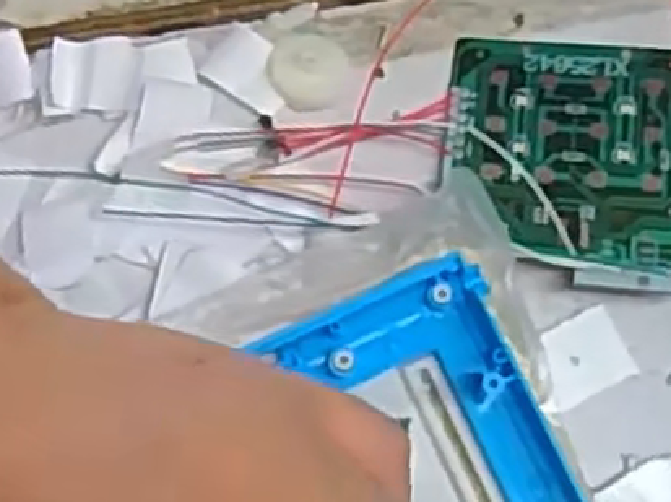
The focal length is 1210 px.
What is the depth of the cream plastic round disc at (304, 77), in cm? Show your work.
Endpoints: (266, 71), (352, 71)
Physical span ≈ 2.5 cm
Apparent span = 352 - 266 = 86 px
Depth = focal length · physical span / apparent span = 1210 · 2.5 / 86 = 35.2 cm
